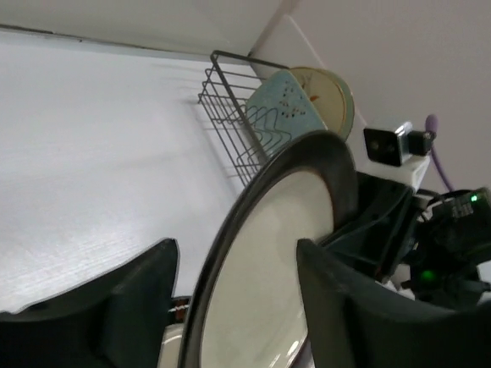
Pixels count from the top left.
Input: how far sideways is the plate at pixel (245, 351) from the tool tip
Use centimeters.
Output: 0.3 centimetres right.
